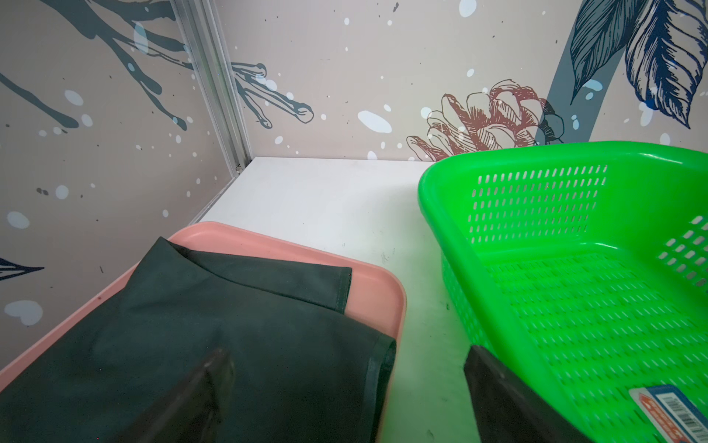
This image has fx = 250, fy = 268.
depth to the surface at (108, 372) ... 18 centimeters
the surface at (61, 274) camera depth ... 24 centimeters
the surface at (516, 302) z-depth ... 22 centimeters
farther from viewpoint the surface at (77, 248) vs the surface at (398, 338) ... The surface at (77, 248)
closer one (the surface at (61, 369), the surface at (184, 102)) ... The surface at (61, 369)
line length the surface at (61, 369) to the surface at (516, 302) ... 36 centimeters
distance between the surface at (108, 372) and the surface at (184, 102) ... 35 centimeters
